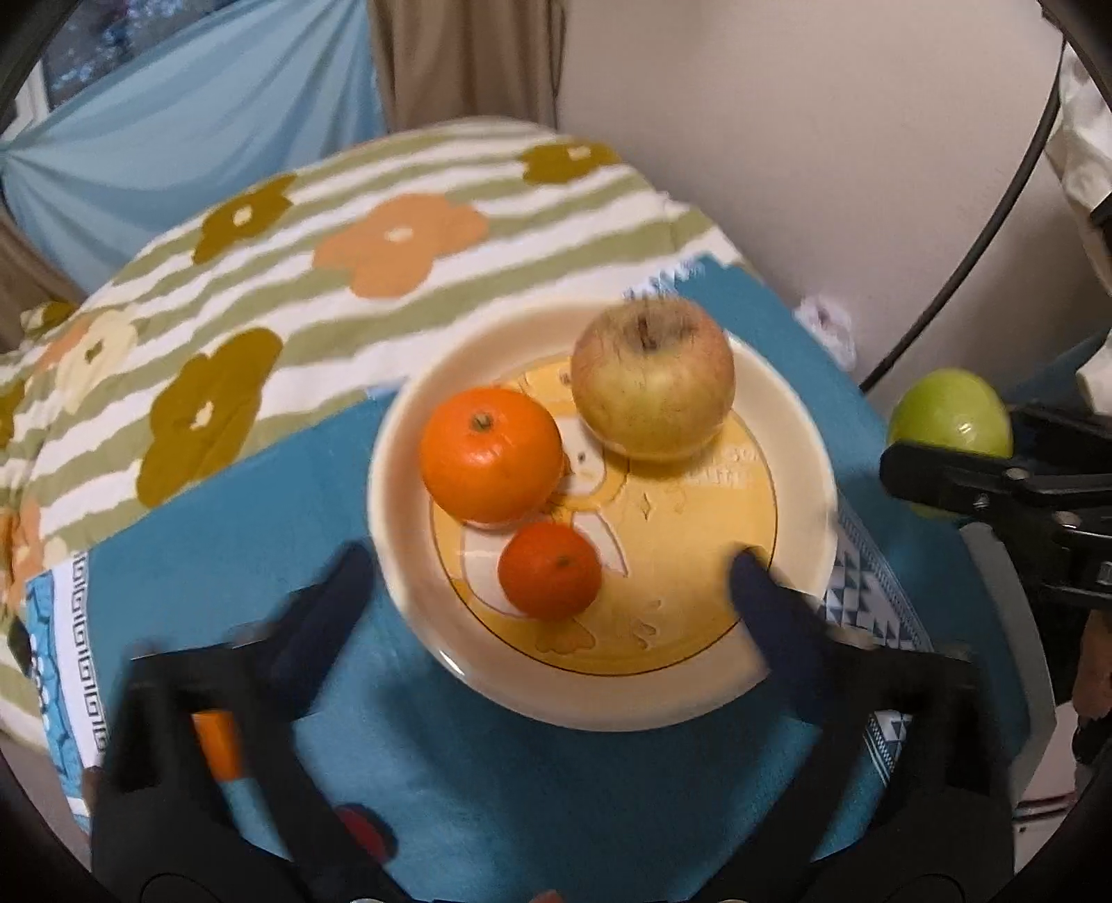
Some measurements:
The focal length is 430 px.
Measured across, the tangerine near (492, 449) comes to 2.2 inches.
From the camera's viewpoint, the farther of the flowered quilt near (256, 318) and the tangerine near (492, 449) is the flowered quilt.
